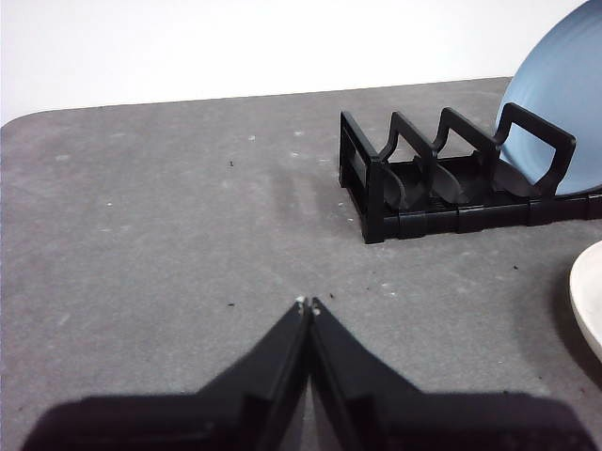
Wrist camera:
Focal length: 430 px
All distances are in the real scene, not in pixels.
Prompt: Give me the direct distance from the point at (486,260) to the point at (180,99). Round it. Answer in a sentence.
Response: Measured point to point, the point at (486,260) and the point at (180,99) are 23 in apart.

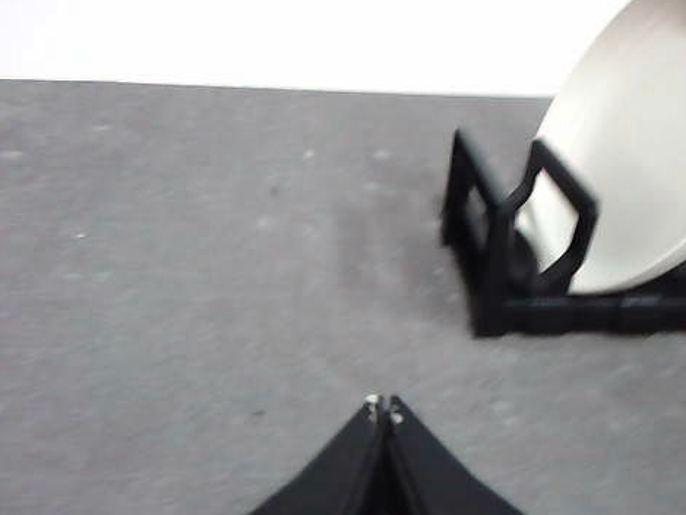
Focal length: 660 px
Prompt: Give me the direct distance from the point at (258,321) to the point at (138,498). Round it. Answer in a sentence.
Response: Measured point to point, the point at (258,321) and the point at (138,498) are 5 in apart.

